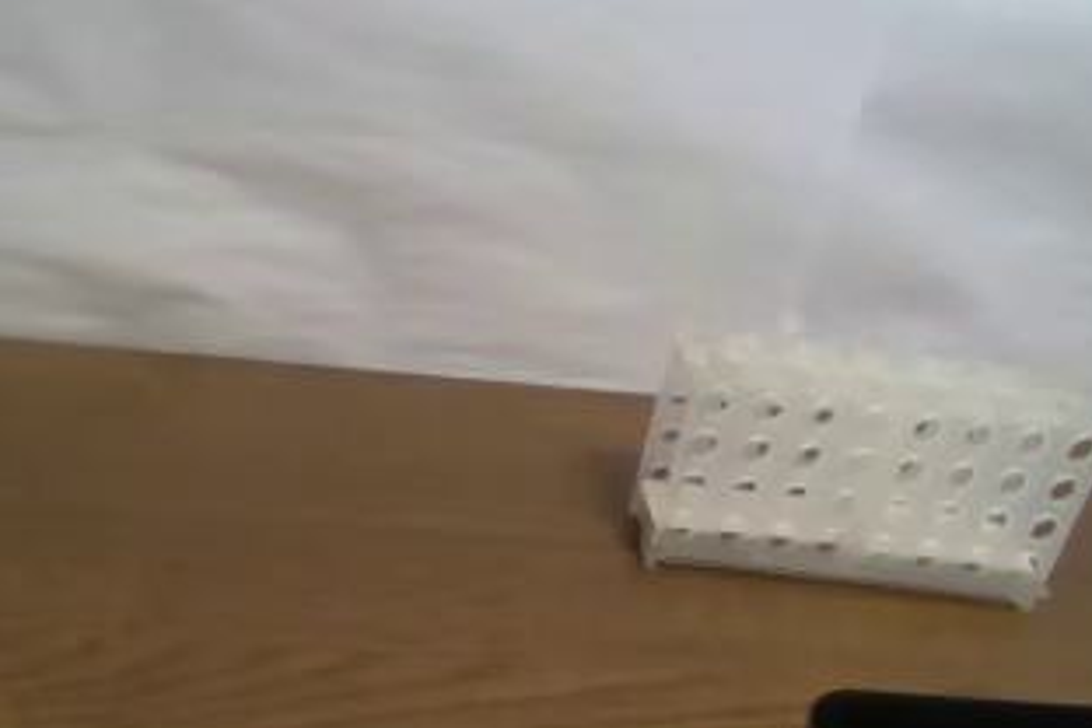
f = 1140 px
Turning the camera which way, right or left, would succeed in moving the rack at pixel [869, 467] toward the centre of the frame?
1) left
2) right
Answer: 2) right
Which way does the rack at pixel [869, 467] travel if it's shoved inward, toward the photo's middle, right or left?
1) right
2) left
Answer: 2) left
